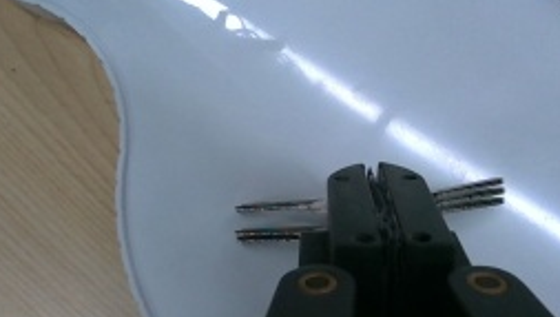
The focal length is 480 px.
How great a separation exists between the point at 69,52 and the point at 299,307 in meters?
0.155

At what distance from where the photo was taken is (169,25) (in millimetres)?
167

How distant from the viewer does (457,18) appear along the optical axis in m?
0.150

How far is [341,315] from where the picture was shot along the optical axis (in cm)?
6.4

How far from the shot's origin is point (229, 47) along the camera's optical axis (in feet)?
0.534

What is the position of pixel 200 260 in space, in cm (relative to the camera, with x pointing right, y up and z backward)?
(-2.5, -3.3, -15.7)

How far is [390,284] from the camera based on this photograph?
0.268 ft

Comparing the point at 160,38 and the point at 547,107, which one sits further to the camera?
the point at 160,38

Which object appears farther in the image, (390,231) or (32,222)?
(32,222)

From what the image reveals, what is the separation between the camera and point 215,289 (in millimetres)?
155

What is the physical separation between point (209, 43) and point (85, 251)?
0.280ft

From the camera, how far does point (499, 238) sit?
0.459 feet

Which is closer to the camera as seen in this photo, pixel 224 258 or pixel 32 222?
pixel 224 258

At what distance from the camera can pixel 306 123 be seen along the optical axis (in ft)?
0.511

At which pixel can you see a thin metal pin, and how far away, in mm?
(280, 207), 154 mm

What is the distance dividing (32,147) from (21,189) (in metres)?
0.016

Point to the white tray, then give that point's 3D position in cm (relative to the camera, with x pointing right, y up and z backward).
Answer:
(483, 45), at (6.4, 3.6, -14.7)

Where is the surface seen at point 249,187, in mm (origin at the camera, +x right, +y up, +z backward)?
(-9, -9, -157)

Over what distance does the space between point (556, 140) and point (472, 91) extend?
30 mm
